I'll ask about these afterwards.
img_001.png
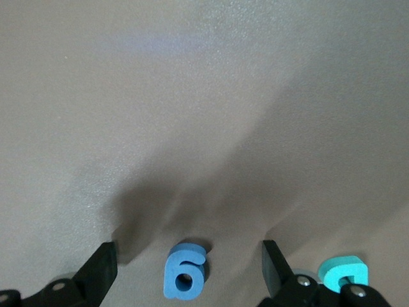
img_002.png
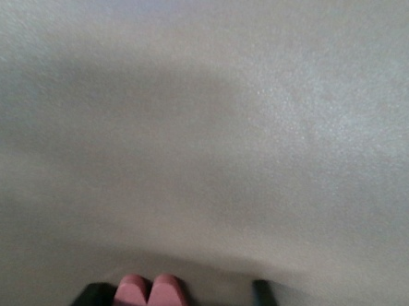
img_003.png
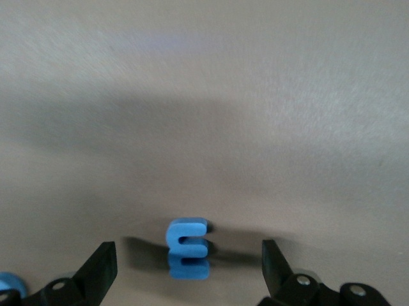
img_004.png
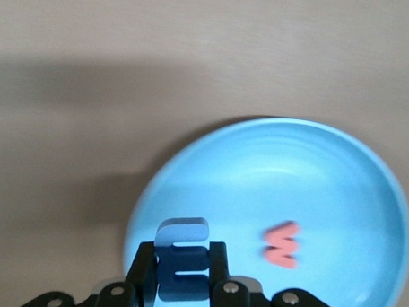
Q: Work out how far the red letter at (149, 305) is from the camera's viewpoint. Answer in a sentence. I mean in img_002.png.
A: I'd say 14.2 cm.
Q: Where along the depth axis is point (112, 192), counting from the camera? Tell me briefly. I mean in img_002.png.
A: Approximately 14.2 cm.
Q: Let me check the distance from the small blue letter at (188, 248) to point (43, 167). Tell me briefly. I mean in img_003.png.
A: ~10.1 cm
